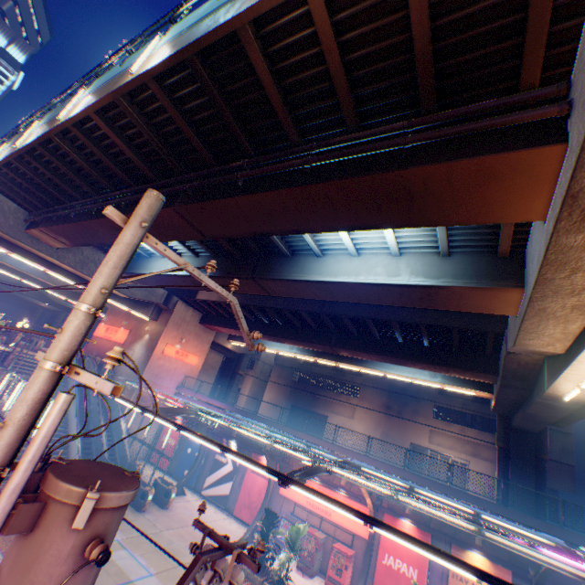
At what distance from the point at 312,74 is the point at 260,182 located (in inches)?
125

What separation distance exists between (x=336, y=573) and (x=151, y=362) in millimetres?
21780

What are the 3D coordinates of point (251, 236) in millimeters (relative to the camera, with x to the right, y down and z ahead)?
(-1588, -2195, 11422)

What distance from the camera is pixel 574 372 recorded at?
10227 mm

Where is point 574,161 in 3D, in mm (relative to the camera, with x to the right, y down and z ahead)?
(4447, -2069, 4613)

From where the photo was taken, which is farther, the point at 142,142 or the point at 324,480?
the point at 324,480

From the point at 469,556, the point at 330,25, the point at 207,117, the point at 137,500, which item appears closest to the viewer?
the point at 330,25

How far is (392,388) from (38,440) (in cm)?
4277

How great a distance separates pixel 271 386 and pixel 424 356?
110 feet

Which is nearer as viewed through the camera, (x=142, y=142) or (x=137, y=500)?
(x=142, y=142)

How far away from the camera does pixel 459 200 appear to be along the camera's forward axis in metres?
6.92

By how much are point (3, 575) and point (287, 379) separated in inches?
1871

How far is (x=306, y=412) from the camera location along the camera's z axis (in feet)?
152

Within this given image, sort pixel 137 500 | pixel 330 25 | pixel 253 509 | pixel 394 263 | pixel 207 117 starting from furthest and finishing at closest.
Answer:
pixel 253 509 > pixel 137 500 > pixel 394 263 > pixel 207 117 > pixel 330 25

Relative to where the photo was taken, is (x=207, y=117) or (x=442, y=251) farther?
(x=442, y=251)

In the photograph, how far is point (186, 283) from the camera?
19984mm

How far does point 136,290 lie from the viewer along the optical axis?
26.8 m

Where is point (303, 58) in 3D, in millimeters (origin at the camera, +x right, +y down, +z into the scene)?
(241, -5382, 6715)

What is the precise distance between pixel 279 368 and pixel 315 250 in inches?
1561

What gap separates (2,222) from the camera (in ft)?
62.7

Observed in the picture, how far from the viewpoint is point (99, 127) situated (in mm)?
11203

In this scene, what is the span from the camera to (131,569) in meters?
12.9

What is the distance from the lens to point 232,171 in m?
10.3
